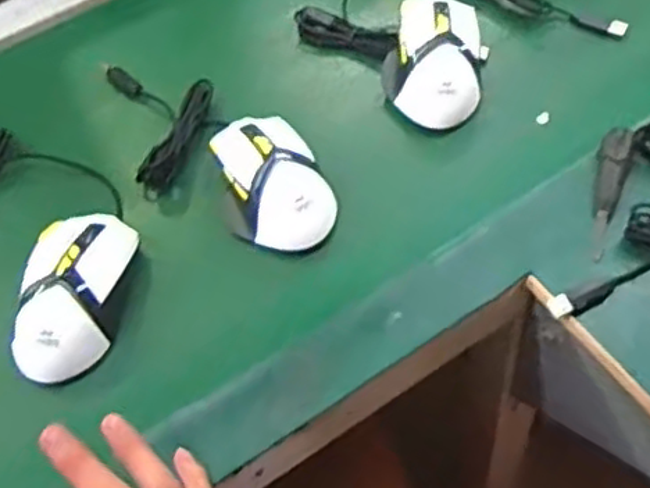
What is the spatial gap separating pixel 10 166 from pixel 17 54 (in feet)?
0.49

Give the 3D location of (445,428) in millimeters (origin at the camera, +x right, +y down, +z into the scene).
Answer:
(110, 167, 752)

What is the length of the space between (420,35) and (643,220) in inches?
8.63

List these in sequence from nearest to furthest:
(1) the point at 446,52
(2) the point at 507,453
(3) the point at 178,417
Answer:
1. (3) the point at 178,417
2. (1) the point at 446,52
3. (2) the point at 507,453

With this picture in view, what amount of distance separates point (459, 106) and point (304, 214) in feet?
0.48

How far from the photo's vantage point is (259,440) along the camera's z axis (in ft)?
1.68

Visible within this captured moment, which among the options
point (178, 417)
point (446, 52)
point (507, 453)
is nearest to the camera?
point (178, 417)

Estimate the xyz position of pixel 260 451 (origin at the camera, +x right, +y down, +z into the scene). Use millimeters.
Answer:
(-39, 126, 509)

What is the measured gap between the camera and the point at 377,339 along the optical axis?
542 millimetres

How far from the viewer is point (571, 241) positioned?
56.2cm

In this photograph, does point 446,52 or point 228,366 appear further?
point 446,52

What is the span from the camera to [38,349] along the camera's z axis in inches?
21.42

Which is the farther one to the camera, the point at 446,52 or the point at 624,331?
the point at 446,52

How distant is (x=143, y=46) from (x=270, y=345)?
0.37 meters

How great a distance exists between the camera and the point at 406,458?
75.3cm

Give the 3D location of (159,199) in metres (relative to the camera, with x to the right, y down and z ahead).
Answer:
(-0.126, -0.034, 0.639)

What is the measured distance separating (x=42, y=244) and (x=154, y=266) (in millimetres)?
78

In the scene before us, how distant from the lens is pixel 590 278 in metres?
0.54

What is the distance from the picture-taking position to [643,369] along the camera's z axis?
1.730 feet

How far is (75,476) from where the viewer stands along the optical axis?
16.60 inches

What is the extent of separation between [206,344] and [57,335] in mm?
95

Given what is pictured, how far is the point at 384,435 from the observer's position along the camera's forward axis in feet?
2.46
